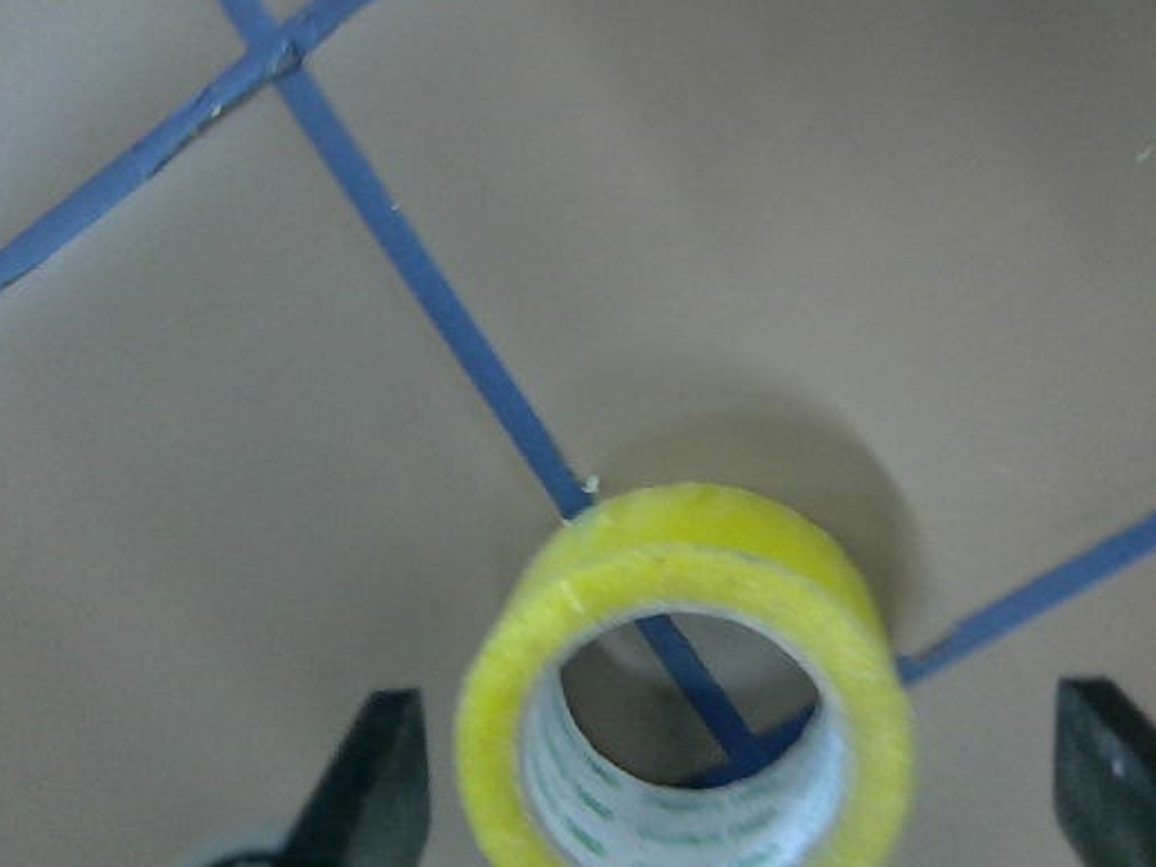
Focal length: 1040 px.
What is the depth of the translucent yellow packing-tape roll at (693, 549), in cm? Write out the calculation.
True size ≈ 10.1 cm
Edges: (468, 675), (894, 675)
Size in pixels = 894 - 468 = 426 px
Distance = focal length * true size / size in pixels = 1040 * 10.1 / 426 = 24.7 cm
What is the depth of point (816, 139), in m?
0.268
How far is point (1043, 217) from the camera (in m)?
0.267
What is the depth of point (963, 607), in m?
0.287
